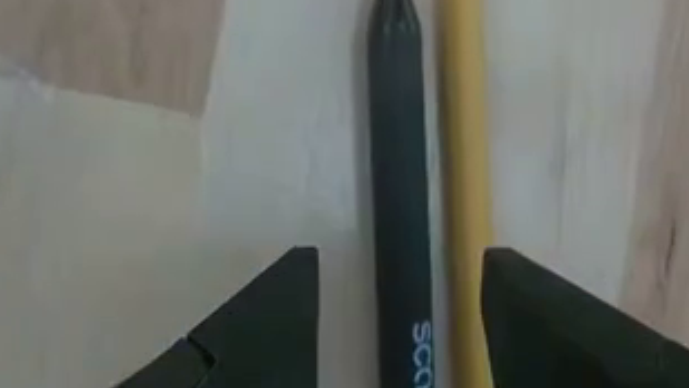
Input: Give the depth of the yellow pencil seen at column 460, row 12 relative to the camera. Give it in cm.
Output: approx. 13.0 cm
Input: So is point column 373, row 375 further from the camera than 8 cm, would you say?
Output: yep
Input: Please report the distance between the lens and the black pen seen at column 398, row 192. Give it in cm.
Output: approx. 12.4 cm
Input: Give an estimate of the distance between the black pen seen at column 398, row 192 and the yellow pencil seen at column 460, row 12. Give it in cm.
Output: approx. 3.5 cm
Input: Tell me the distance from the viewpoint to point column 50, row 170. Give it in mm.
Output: approx. 120 mm
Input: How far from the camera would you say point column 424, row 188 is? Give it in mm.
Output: approx. 126 mm
